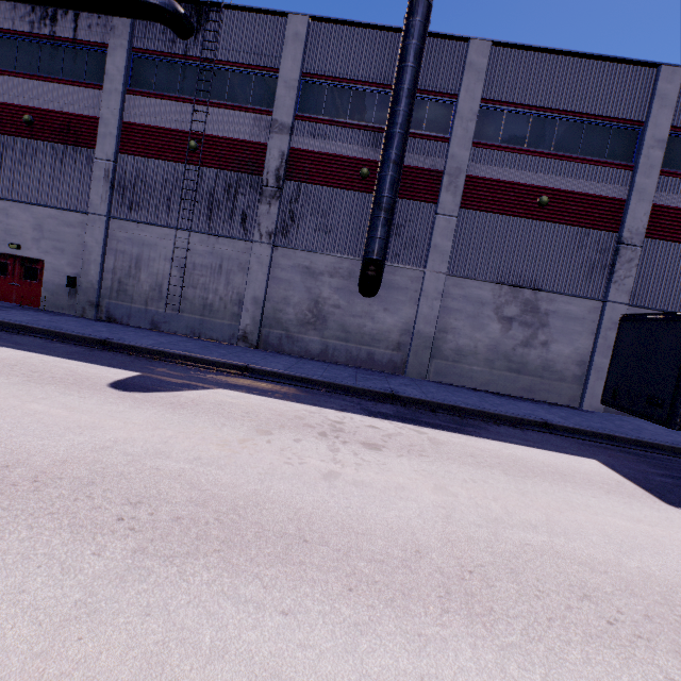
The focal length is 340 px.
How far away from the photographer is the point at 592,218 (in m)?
15.0

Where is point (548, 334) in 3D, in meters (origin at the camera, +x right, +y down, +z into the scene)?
(9.41, -0.26, 15.41)

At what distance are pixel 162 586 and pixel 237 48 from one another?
65.7 feet

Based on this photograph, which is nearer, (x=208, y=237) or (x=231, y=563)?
(x=231, y=563)

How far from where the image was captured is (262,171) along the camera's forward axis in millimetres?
15688

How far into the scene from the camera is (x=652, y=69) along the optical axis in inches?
570

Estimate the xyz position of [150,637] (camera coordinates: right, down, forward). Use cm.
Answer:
(-135, 211, 242)

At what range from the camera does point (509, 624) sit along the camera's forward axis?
10.2ft

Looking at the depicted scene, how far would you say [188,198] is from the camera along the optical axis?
16.0m

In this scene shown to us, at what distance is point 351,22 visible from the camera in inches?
586

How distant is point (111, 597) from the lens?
2.67 meters

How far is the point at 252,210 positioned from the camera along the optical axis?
15.8 m

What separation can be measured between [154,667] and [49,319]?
1602 centimetres

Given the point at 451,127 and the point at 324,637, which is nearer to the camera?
the point at 324,637

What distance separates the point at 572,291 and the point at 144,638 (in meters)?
17.9

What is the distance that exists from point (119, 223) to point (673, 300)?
83.6 ft

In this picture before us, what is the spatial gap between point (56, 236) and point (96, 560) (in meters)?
19.0

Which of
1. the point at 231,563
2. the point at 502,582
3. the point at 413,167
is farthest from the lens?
the point at 413,167

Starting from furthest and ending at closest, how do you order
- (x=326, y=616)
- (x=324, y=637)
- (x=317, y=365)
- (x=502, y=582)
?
(x=317, y=365)
(x=502, y=582)
(x=326, y=616)
(x=324, y=637)

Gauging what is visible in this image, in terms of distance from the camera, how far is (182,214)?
16.0m

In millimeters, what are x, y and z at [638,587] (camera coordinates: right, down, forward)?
(3446, 2857, 3932)

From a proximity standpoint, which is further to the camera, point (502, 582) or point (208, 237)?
point (208, 237)

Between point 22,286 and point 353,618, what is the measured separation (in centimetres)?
2163
